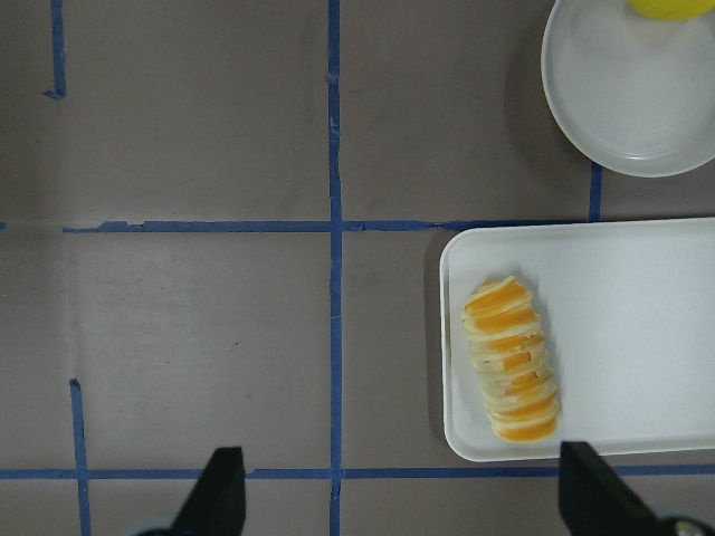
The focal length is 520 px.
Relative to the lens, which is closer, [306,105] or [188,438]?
[306,105]

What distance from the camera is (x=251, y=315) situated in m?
0.473

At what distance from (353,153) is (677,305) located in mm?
327

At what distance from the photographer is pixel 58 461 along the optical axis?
48.6cm

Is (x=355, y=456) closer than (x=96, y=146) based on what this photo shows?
No

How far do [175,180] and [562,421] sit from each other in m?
0.417

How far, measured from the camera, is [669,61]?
1.469 ft

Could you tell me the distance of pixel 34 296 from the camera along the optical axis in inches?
18.44

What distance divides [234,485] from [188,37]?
41.7 cm

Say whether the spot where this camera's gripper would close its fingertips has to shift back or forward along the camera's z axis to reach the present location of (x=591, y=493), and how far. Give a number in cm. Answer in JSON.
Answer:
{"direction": "back", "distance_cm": 3.5}

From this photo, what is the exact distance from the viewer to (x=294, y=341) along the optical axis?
0.477 meters

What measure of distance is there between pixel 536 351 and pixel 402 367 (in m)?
0.120

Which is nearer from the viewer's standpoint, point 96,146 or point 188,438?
point 96,146

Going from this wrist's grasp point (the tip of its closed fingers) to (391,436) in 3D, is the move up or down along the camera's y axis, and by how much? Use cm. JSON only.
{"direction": "down", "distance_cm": 9.9}

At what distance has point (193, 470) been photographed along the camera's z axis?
489 mm

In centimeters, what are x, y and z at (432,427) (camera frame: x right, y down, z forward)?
(6.9, 14.8, 48.8)

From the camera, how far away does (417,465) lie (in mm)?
492

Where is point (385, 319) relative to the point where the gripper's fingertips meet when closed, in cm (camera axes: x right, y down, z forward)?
(1.2, -1.2, 31.5)

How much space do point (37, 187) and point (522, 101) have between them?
1.425 ft

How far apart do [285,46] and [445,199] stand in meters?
0.192

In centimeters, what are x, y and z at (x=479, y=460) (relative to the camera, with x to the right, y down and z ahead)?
(11.1, 17.6, 47.8)

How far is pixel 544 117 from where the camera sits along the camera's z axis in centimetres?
45.6

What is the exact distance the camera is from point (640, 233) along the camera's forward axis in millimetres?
467

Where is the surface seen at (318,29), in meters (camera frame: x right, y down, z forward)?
(-0.034, -0.206, 0.444)

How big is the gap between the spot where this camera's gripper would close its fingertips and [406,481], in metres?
0.365
